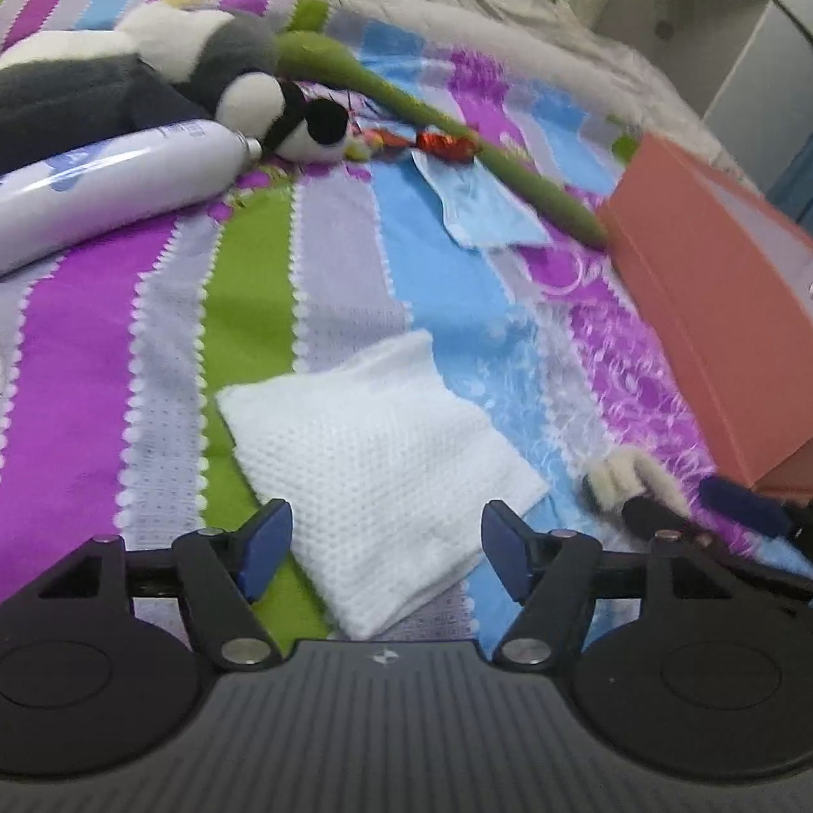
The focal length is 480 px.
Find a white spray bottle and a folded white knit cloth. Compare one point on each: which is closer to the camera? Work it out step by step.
White spray bottle: pixel (84, 190), depth ≈ 21.3 cm
Folded white knit cloth: pixel (377, 470), depth ≈ 19.3 cm
Depths: 19.3 < 21.3
Closer: folded white knit cloth
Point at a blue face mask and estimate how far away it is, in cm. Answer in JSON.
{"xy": [485, 203], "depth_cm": 36.3}
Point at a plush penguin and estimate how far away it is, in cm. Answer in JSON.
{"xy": [122, 95], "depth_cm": 25.2}
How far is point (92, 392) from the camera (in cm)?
18.3
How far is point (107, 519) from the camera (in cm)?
15.6
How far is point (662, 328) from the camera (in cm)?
31.5
